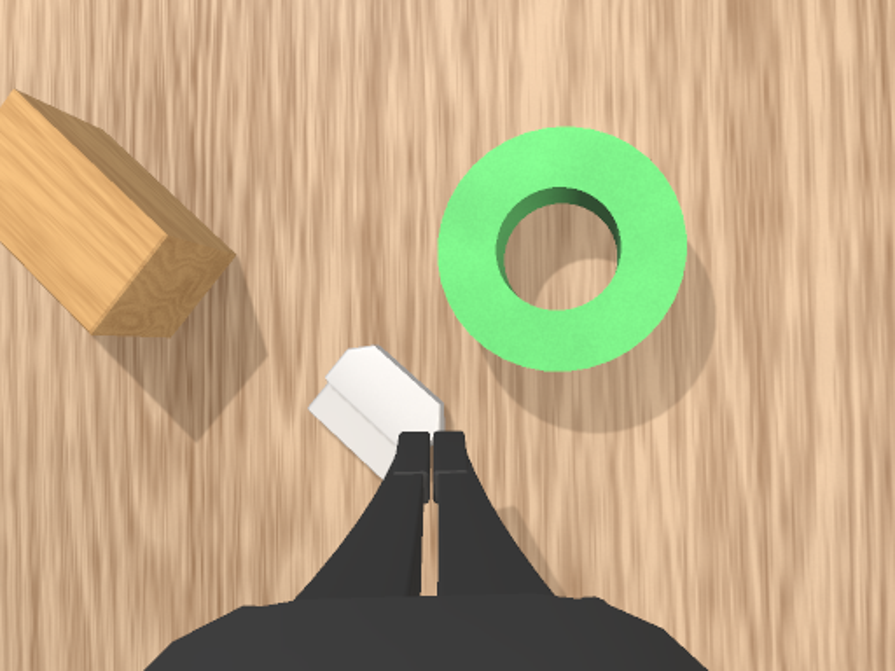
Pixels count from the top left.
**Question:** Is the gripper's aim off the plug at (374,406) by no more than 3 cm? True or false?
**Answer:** True

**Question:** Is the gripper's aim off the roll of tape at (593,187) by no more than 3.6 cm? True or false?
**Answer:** False

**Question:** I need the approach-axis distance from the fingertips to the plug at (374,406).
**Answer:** 2.2 cm

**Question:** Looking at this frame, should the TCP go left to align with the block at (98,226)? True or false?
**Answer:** True

